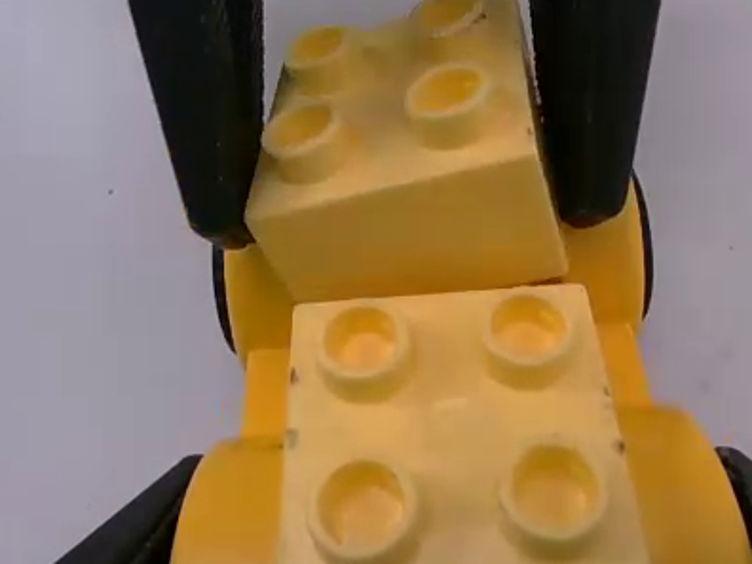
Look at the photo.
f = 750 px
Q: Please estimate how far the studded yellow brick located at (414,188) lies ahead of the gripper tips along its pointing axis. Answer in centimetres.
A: 0.8 cm
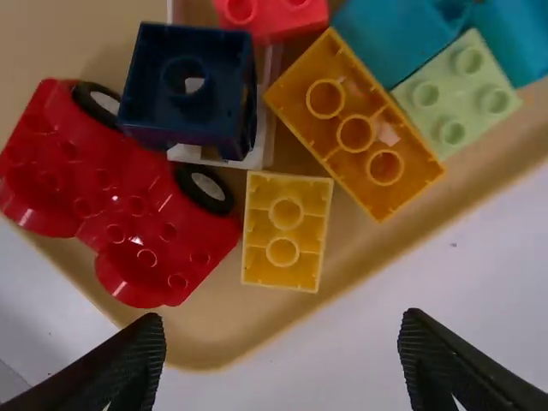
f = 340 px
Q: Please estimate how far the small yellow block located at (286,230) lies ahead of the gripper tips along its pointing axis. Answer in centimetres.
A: 4.5 cm
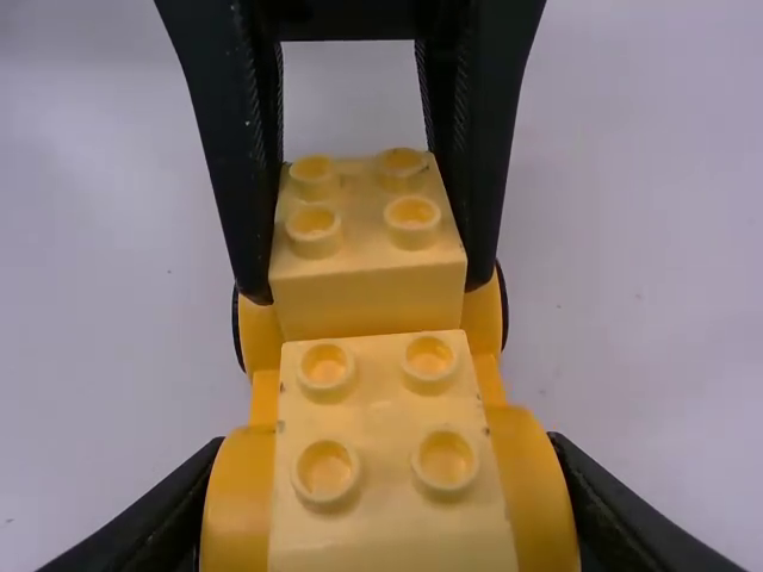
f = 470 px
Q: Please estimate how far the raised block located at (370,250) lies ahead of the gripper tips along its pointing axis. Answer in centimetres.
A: 0.9 cm
